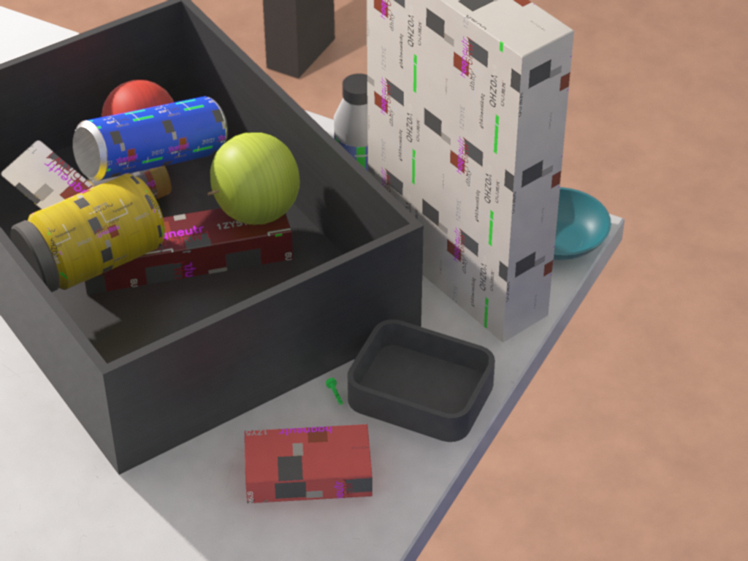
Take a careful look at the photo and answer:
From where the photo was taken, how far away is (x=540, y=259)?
59.98 inches

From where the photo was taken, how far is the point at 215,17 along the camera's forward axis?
339.4cm

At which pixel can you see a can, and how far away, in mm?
[149,138], 1566 mm

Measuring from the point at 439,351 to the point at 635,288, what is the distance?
4.519 feet

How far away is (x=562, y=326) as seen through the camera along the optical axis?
1.599 metres

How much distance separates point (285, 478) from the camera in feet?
4.653

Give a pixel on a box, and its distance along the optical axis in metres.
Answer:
[307,464], 1.428 metres

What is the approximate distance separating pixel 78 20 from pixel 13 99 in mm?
1757

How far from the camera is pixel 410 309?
61.08 inches

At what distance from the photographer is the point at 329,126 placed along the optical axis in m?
1.775

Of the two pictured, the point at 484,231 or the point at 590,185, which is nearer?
the point at 484,231

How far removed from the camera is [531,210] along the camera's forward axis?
1.471 m

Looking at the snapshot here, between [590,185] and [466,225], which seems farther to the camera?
[590,185]

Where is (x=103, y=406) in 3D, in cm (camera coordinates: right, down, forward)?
(-21.3, 9.9, 140.9)

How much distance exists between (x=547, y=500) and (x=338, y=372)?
1.085 meters

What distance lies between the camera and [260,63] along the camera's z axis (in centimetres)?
329.1

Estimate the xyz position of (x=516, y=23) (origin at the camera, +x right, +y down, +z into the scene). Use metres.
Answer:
(0.109, -0.197, 1.375)

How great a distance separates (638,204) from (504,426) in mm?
554

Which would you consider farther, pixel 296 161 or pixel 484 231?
pixel 296 161
